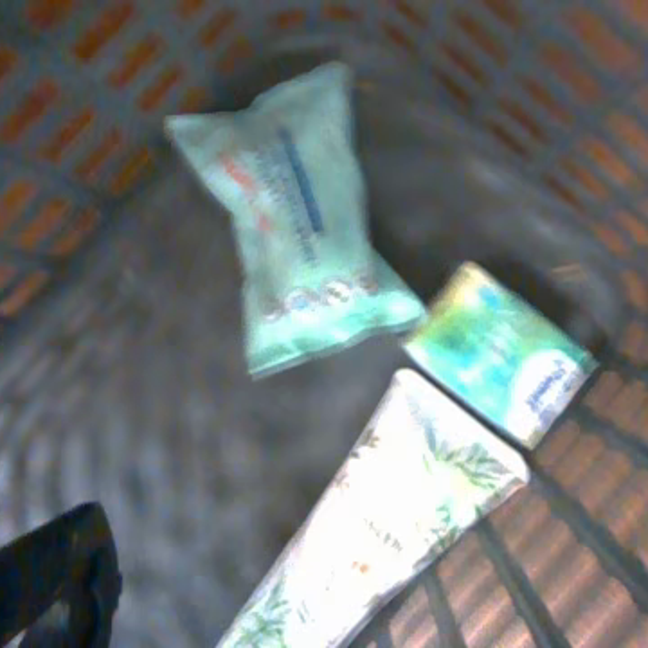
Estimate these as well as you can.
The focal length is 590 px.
Grasp planning: width of the green packet @ (488,348) (cm)?
5.2 centimeters

Give an estimate of the distance between the green packet @ (488,348) and the white tube @ (429,474). (Unit: cm)
6.4 centimeters

Give an estimate of the overall length of the green packet @ (488,348). (Unit: cm)
8.0 centimeters

Estimate depth: the white tube. (Unit: cm)
27.1 centimeters

